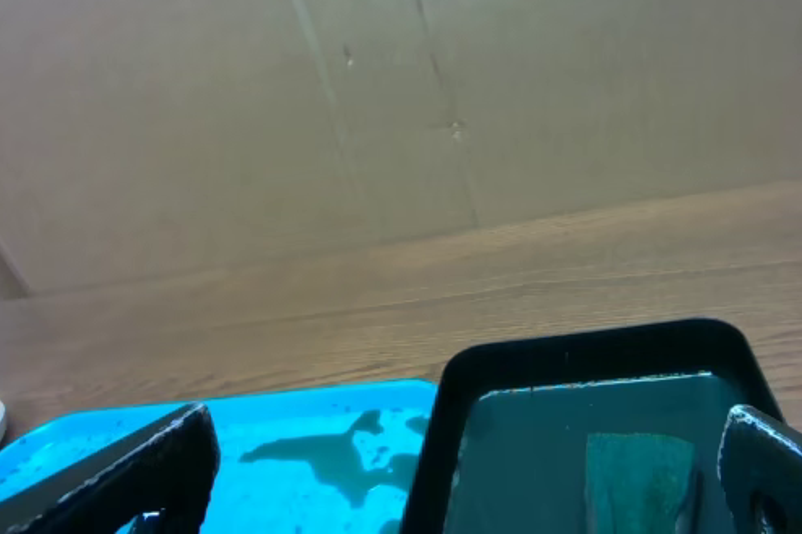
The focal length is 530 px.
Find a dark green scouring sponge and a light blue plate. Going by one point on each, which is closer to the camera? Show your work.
Dark green scouring sponge: pixel (642, 476), depth ~ 25.3 cm
Light blue plate: pixel (320, 445), depth ~ 37.3 cm
Comparison: 25.3 < 37.3
Closer: dark green scouring sponge
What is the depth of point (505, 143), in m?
0.617
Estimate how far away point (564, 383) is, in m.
0.362
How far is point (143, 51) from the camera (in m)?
0.654
